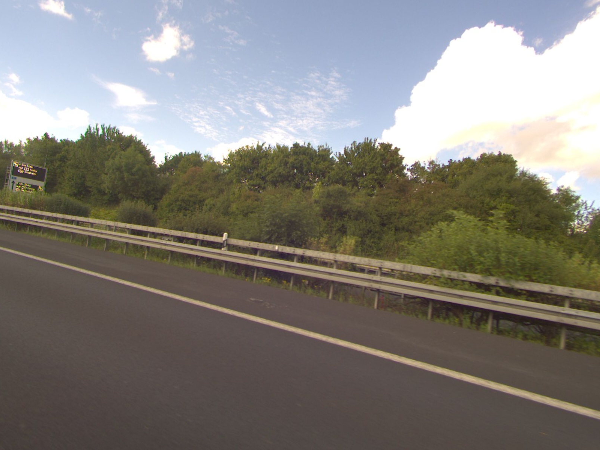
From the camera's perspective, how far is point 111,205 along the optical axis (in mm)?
53418

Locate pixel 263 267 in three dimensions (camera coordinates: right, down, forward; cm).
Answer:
(-111, 125, 1122)

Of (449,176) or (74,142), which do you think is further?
(74,142)

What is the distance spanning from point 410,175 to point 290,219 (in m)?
36.3

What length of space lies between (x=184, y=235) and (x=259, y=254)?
3297 mm

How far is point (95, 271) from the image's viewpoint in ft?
29.9

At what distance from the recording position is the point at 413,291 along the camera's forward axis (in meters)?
9.01

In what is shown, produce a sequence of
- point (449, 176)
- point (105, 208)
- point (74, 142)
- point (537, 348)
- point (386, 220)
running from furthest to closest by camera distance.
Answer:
1. point (74, 142)
2. point (105, 208)
3. point (449, 176)
4. point (386, 220)
5. point (537, 348)

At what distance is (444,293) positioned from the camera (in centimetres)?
878

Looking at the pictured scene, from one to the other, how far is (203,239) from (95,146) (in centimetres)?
5189

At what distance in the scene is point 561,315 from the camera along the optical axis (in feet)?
25.2

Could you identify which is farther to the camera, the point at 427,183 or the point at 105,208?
the point at 105,208

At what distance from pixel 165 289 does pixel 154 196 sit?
42.1m

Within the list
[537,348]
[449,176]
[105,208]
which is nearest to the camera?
[537,348]

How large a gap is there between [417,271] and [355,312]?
86.4 inches

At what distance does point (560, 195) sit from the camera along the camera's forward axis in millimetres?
37761

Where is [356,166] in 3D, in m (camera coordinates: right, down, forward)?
(5.87, -5.87, 38.80)

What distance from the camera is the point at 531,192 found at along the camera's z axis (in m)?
32.1

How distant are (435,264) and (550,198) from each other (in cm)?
3088

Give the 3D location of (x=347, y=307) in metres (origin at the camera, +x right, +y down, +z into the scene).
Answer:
(1.10, 1.85, 8.60)

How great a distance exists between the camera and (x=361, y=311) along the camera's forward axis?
27.4 ft

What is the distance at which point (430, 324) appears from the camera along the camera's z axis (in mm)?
7812
